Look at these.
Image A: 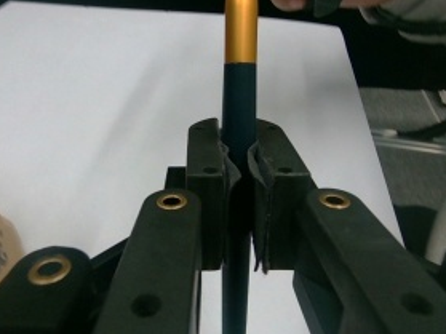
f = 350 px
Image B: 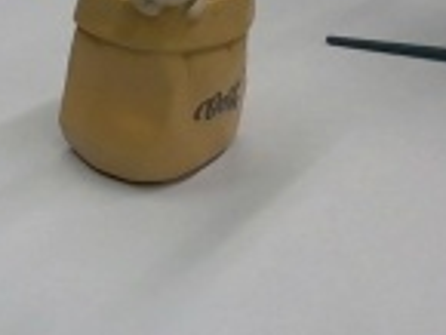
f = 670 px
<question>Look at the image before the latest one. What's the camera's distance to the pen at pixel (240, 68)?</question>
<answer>It's roughly 9.0 centimeters from the lens.</answer>
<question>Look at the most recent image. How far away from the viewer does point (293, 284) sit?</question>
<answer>About 23.6 centimeters from the camera.</answer>
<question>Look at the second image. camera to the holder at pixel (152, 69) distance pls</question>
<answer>About 25.0 centimeters from the camera.</answer>
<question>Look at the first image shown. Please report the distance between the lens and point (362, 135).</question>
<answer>Approximately 31.7 centimeters.</answer>
